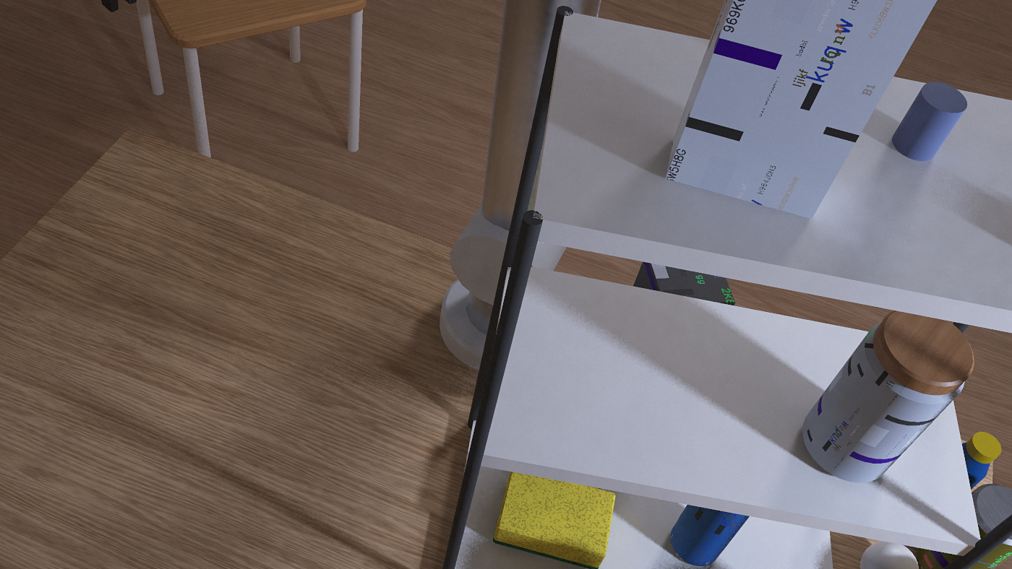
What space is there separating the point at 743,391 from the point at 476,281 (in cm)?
32.6

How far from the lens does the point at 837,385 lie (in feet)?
2.35

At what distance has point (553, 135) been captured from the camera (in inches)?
22.18

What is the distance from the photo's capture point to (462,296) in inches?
44.33

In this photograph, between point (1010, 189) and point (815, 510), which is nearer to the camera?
point (1010, 189)

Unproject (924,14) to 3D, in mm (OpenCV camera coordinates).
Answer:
(191, -124, 442)

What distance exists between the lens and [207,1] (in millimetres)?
2063

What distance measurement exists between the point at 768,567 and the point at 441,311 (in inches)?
17.71

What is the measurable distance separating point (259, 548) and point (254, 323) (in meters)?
0.27

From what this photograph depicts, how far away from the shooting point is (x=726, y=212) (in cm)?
54.4

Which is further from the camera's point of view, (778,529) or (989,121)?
(778,529)

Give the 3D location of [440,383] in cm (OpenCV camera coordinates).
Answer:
(-7.4, 11.1, 108.9)

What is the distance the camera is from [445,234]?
2361mm

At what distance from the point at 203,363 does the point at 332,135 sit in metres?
1.54

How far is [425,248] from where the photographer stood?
121.0cm

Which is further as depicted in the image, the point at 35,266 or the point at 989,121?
the point at 35,266

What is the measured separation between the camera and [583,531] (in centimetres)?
94.1
